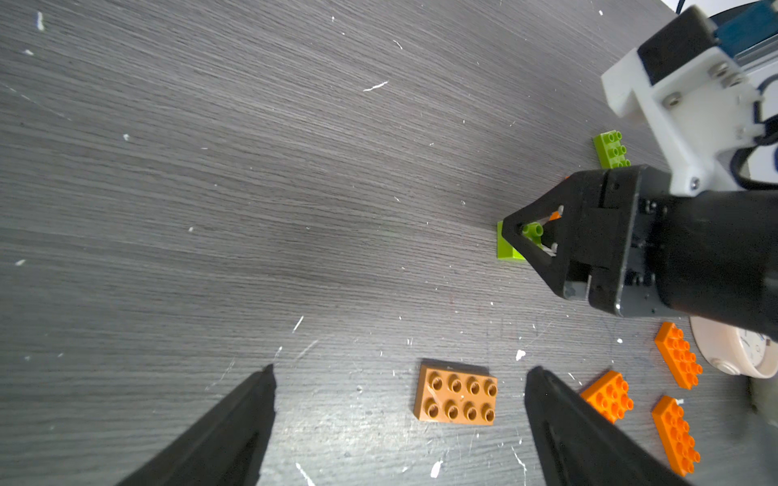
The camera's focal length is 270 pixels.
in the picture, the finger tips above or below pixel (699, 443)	above
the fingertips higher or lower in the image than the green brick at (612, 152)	lower
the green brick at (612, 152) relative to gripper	24.6 cm to the right, then 2.7 cm up, then 25.1 cm forward
